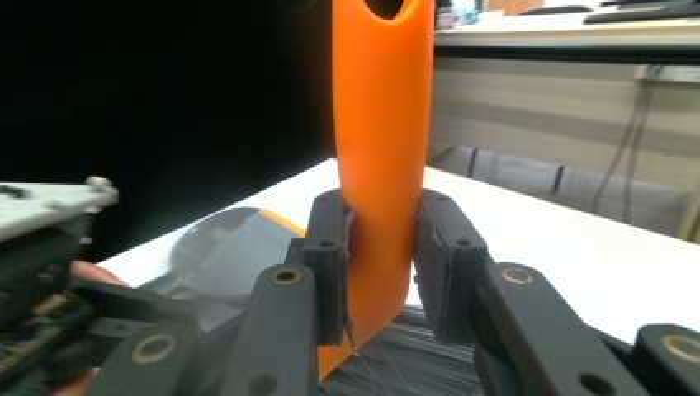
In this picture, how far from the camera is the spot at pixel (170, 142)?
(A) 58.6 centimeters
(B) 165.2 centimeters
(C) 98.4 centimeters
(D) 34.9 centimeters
A
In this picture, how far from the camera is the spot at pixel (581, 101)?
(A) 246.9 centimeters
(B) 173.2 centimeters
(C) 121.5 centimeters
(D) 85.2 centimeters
C
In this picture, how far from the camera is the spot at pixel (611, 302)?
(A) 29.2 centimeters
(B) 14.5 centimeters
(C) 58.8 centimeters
A
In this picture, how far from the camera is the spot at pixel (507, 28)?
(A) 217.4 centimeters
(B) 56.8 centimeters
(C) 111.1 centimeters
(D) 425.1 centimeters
C
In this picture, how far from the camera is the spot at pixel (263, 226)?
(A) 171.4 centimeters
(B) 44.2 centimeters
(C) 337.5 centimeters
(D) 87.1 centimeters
B
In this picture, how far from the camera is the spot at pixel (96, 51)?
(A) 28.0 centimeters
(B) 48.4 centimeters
B
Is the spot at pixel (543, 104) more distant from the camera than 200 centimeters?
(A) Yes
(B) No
B
